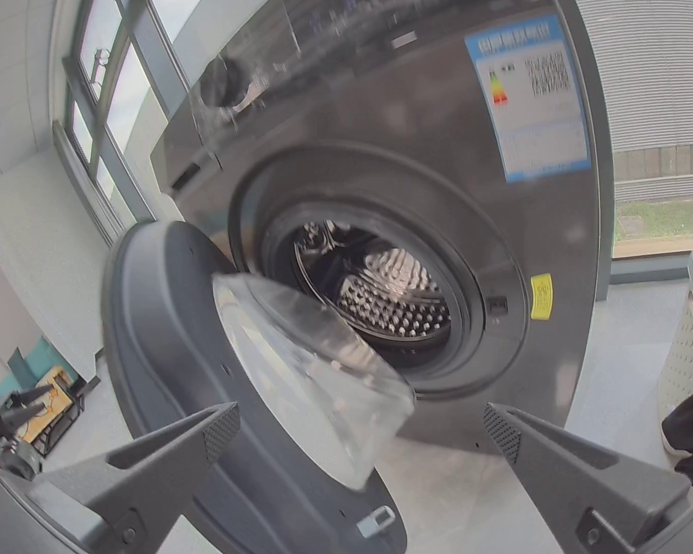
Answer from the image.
How much further from the lens than the point at [491, 134] is the point at [240, 121]? -> ~8.7 cm
does the point at [273, 140] exceed 10 cm in distance from the camera
(yes/no) -> Yes
Please determine how far apart the point at [143, 174] and the point at [491, 134] are. -> ~245.3 cm
need distance the point at [572, 268] to the point at [499, 154] -> ~12.0 cm
